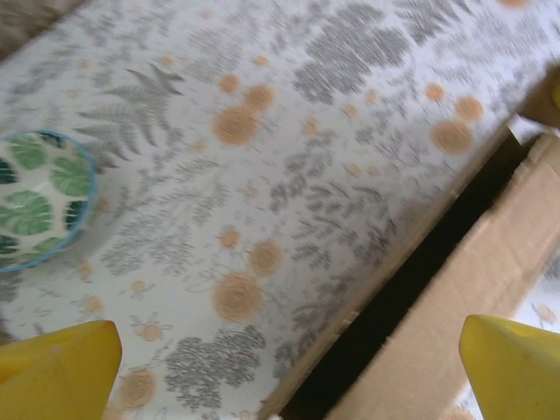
Of the spot at (x=408, y=332) and the spot at (x=324, y=298), the shallower in depth is the spot at (x=408, y=332).
Of the spot at (x=397, y=191) and the spot at (x=458, y=332), the shallower in depth is the spot at (x=458, y=332).
Between the spot at (x=397, y=191) and the small leaf-patterned bowl at (x=39, y=206), the distance is 13.3 inches.
Measured from the camera, the spot at (x=283, y=118) is 14.0 inches away.
The small leaf-patterned bowl at (x=39, y=206) has a depth from the camera of 12.5 inches.
Measured in 3D, the distance from the spot at (x=283, y=118) to the spot at (x=324, y=298) is 7.3 inches.
